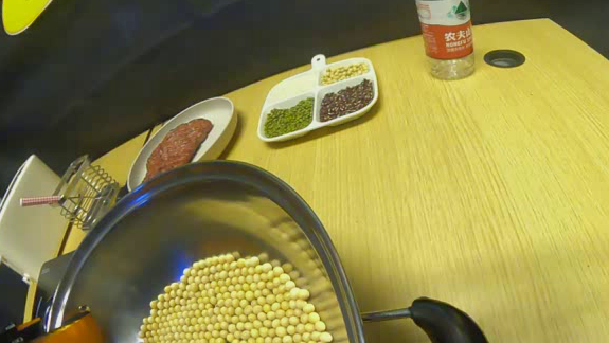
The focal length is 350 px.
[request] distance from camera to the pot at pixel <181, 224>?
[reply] 9.0 in
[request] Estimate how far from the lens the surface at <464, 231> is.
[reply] 8.9 in
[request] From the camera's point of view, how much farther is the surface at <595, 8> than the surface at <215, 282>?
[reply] 5.3 in
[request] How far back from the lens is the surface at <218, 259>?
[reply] 8.9 in
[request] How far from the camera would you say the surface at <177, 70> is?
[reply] 23.0 in
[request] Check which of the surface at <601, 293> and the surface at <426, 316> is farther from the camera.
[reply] The surface at <601, 293>
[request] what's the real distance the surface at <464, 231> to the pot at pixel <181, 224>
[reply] 8.1 in
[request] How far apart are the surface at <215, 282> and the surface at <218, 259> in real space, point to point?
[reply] 0.7 in
